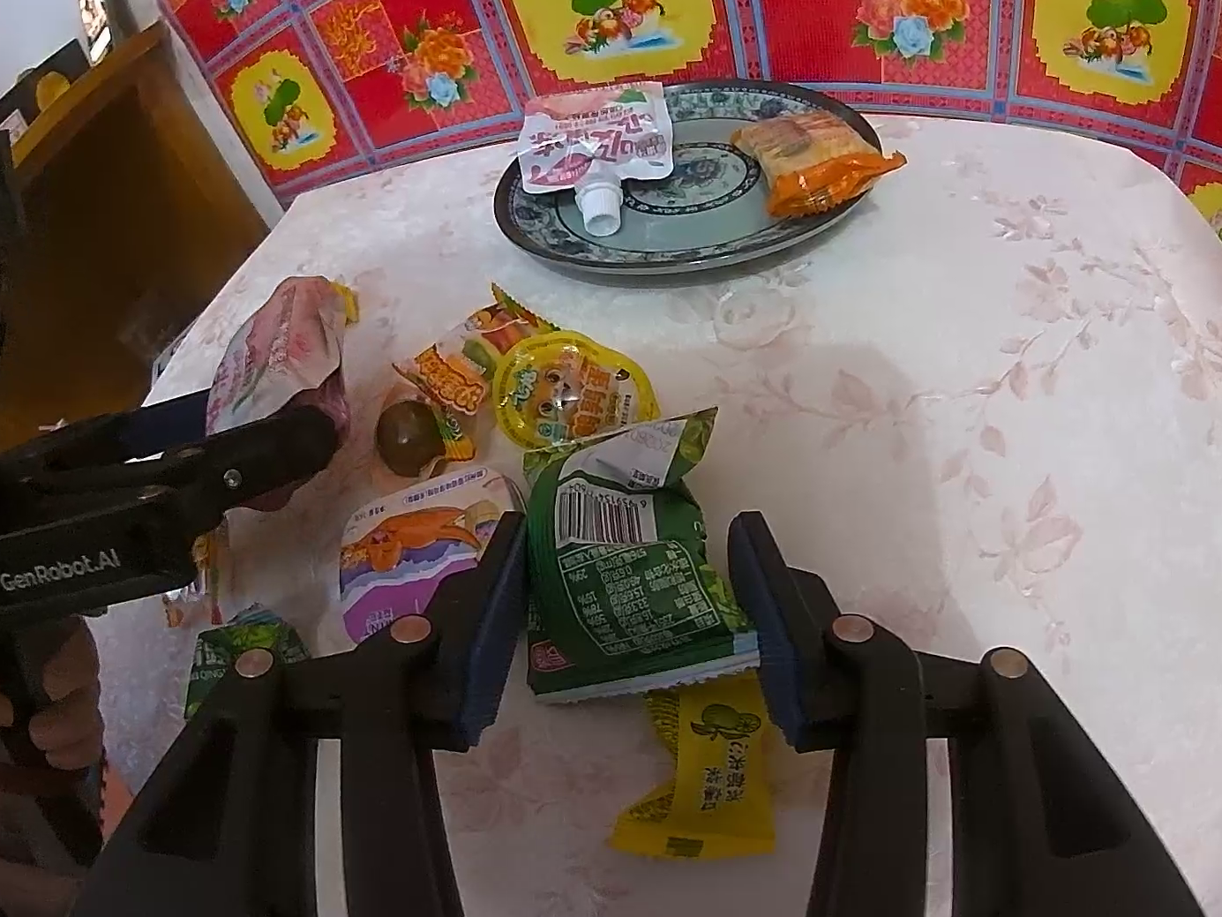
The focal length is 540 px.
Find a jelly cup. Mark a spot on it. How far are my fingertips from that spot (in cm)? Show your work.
Where the fingertips would meet: pixel (640, 534), depth ≈ 12.9 cm
Jelly cup: pixel (572, 390), depth ≈ 15.1 cm
Ahead = object depth - fingertip depth = 15.1 - 12.9 = 2.2 cm
Right of the fingertips ≈ -1.9 cm
Down from the fingertips ≈ -3.5 cm
Straight-line distance = √(ahead² + right² + down²) = √(2.2² + (-1.9)² + (-3.5)²) = 4.5 cm
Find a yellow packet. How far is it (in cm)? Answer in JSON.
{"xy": [705, 783], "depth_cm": 8.3}
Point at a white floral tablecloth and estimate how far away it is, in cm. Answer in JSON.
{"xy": [1031, 412], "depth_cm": 12.7}
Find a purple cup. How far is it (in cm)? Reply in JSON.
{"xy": [413, 562], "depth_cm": 12.8}
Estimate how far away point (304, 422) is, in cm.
12.9
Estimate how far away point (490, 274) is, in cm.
22.9
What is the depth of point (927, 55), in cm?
22.5
